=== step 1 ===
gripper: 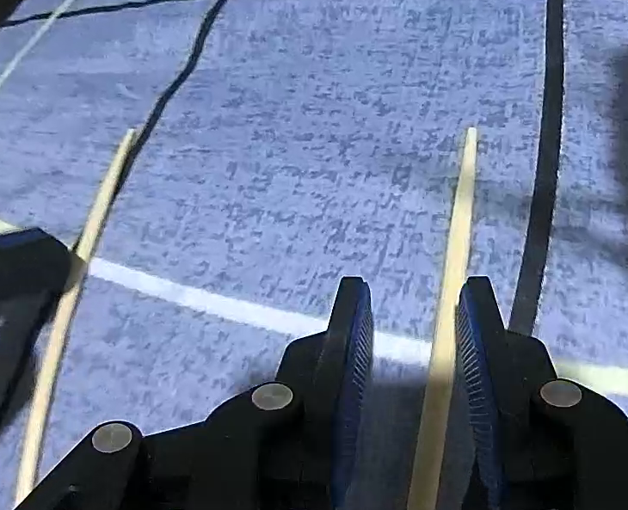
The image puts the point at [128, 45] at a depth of 26.0cm.
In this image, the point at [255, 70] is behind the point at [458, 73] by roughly 3.6cm.
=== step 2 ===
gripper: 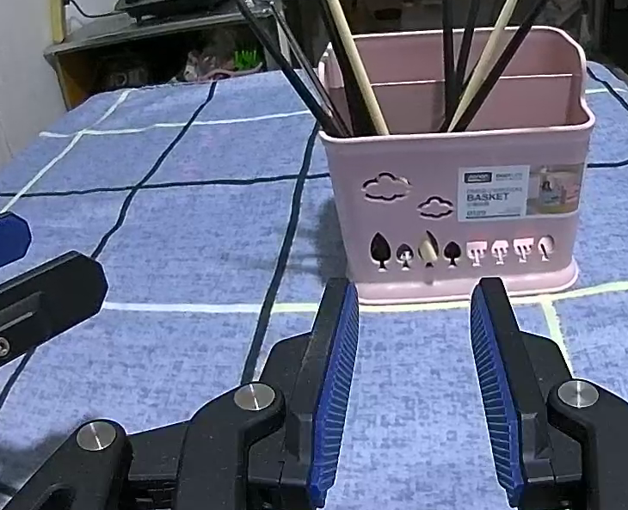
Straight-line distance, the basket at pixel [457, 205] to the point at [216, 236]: 20.0cm.
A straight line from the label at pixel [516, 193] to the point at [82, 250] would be 33.8cm long.
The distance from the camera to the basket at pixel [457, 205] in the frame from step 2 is 27.6cm.
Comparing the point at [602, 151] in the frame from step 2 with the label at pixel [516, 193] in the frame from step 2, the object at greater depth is the point at [602, 151] in the frame from step 2.
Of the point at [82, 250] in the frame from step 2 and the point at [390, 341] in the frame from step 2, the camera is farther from the point at [82, 250] in the frame from step 2.
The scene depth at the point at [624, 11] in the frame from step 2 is 135.4cm.
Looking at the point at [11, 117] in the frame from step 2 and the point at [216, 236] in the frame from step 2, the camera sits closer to the point at [216, 236] in the frame from step 2.
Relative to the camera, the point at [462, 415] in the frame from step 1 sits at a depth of 12.5cm.
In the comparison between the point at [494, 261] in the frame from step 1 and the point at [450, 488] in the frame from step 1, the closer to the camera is the point at [450, 488] in the frame from step 1.
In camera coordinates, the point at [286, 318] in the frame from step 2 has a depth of 32.1cm.
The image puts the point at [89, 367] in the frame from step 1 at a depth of 16.9cm.
